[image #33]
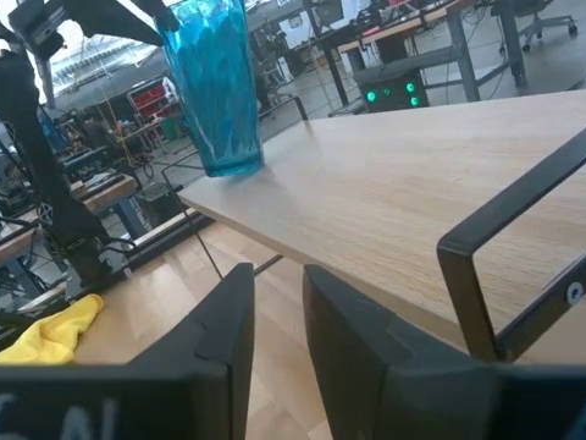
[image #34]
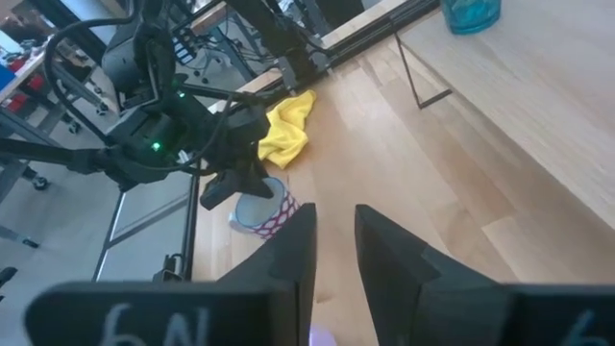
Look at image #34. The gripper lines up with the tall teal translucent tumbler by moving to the right.
